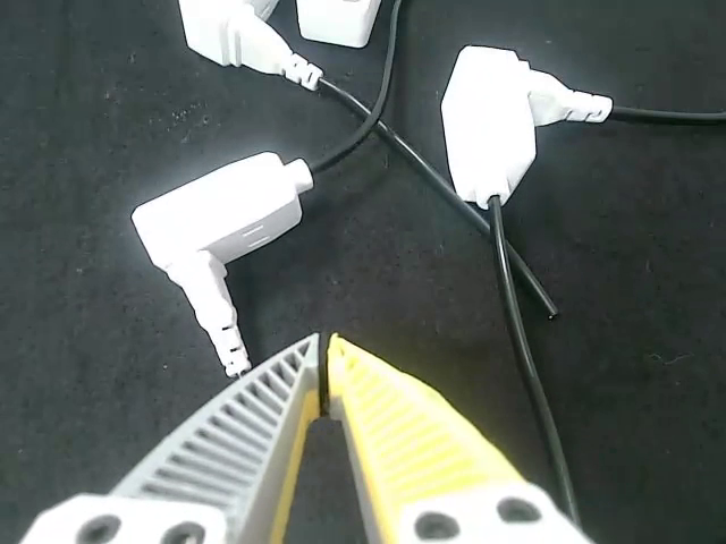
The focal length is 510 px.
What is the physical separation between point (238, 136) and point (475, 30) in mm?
111

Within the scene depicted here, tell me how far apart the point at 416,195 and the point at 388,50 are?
0.224 feet

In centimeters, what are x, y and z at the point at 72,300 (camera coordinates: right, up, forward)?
(-9.5, -1.2, 17.6)

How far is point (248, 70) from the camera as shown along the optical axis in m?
0.214

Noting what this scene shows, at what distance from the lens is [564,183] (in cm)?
19.2

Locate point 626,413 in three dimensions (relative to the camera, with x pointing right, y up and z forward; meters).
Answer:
(0.085, -0.046, 0.161)

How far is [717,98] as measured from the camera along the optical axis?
0.678ft

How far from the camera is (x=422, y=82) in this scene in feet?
0.692

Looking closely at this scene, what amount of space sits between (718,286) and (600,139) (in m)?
0.067

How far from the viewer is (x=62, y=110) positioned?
0.208 m

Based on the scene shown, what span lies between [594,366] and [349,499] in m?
0.088

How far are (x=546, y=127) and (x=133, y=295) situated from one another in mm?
165

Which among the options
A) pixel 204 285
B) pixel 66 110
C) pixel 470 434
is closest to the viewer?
pixel 470 434

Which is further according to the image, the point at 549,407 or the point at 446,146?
the point at 446,146

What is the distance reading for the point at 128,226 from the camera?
0.187 m

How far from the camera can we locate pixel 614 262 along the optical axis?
0.590ft

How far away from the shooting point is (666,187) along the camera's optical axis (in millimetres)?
191

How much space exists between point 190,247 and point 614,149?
16.0 cm

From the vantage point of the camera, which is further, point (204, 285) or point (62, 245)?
point (62, 245)

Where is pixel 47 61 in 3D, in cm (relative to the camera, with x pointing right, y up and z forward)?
(-12.8, 8.6, 21.8)

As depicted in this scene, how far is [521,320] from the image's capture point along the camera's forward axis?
0.559ft

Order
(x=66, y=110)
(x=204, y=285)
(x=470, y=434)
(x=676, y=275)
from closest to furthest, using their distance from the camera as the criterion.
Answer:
(x=470, y=434)
(x=204, y=285)
(x=676, y=275)
(x=66, y=110)
